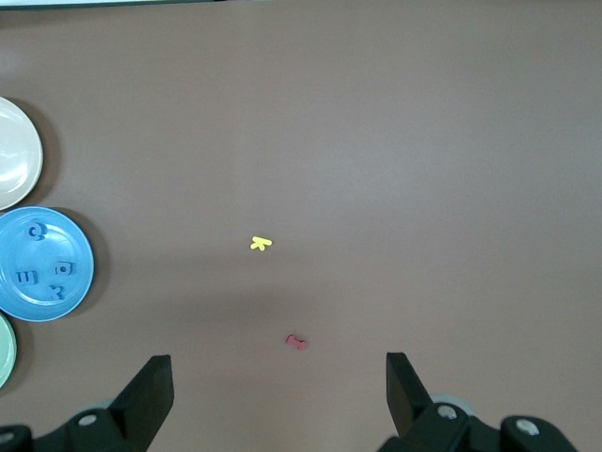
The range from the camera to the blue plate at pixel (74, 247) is 633 mm.
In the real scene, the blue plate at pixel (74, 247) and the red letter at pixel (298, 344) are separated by 428 mm, point to point.
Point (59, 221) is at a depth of 622 mm.
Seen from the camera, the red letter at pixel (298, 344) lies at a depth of 638 mm.
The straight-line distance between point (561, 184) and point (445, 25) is 332 mm.
